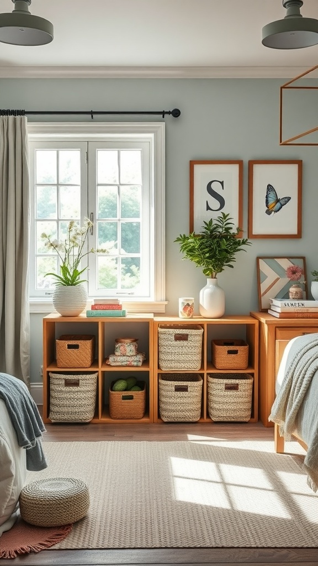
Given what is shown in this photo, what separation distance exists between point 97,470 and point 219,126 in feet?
9.02

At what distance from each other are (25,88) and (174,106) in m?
1.18

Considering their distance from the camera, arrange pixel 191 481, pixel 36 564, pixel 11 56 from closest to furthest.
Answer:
1. pixel 36 564
2. pixel 191 481
3. pixel 11 56

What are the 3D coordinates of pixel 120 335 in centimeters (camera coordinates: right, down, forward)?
(-31, 42, 442)

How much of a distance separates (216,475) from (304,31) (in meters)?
2.29

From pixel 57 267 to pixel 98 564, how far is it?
2.68 m

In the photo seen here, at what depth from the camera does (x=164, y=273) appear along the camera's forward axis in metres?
4.37

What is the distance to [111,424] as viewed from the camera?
13.3ft

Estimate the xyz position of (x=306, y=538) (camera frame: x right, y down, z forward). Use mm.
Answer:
(627, 1084, 2338)

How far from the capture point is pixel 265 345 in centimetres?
394

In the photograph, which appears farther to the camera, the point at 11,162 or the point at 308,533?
the point at 11,162

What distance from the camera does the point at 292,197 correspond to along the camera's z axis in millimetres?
4371

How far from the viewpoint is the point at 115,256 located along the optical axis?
14.7 ft

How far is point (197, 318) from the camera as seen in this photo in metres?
4.16

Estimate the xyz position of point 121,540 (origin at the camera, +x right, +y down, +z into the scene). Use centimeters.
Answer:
(-16, 109, 233)

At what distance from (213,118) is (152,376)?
2.07 metres

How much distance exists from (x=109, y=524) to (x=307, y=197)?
297 cm

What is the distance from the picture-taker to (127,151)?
175 inches

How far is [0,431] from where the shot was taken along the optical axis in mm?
2275

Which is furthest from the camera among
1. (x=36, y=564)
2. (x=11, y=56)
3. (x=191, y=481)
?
(x=11, y=56)

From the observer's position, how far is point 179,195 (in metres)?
4.38

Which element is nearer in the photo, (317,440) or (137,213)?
(317,440)

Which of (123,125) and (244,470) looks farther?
(123,125)
